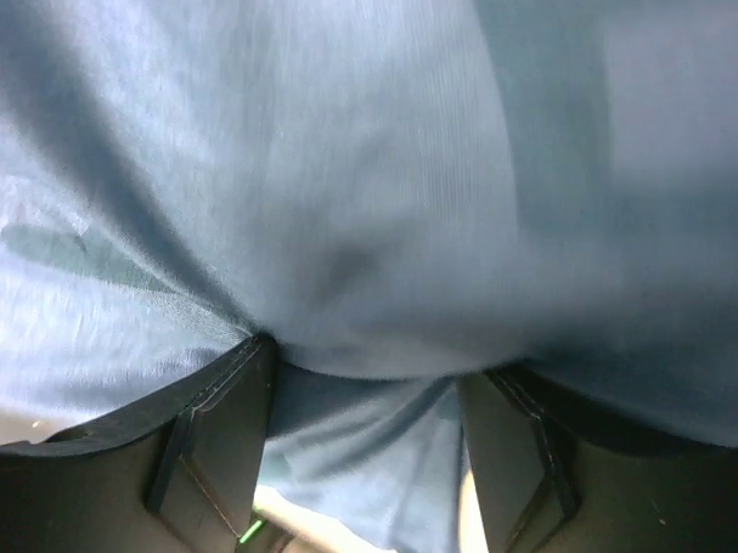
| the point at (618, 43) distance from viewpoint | 77 millimetres |
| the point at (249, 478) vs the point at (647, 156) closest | The point at (647, 156) |
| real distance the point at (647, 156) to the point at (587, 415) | 46 millimetres |
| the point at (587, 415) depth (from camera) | 83 millimetres |
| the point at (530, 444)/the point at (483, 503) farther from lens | The point at (483, 503) |
